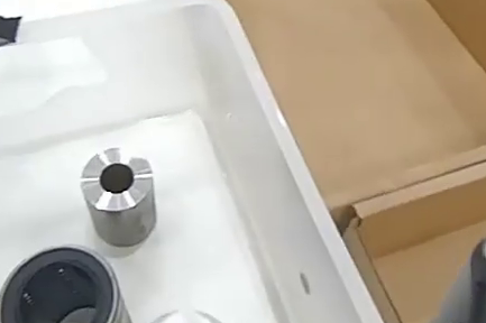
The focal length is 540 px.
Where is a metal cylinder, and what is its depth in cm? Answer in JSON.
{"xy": [117, 183], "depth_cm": 29.4}
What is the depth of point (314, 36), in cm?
42.2
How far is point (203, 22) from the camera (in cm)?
31.3
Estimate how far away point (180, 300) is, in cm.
29.8
